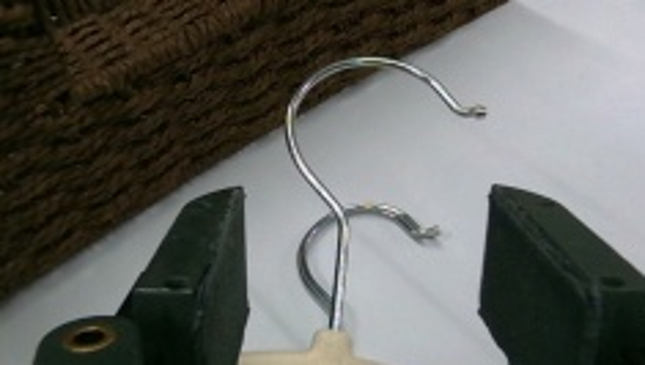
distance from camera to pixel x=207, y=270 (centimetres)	8
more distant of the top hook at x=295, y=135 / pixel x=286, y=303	top hook at x=295, y=135
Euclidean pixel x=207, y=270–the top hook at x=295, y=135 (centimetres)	20
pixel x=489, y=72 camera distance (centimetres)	29
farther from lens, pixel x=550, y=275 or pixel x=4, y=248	pixel x=4, y=248
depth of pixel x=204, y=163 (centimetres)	26
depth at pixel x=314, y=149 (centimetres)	27
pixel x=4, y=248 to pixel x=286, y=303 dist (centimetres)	10
